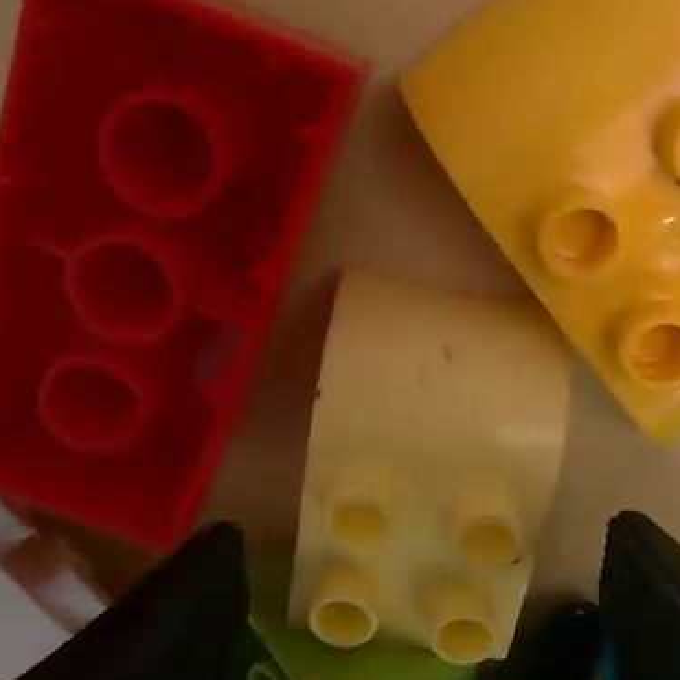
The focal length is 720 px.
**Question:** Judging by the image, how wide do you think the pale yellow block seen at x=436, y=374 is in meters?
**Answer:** 0.032

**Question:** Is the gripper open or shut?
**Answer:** Open

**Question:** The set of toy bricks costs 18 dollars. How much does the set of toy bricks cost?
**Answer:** 18 dollars

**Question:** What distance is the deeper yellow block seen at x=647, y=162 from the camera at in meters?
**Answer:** 0.075

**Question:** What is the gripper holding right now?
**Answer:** The gripper doesn't appear to be holding anything; its dark fingers are apart.

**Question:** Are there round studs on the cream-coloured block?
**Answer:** Yes, the cream-coloured block has round studs on it.

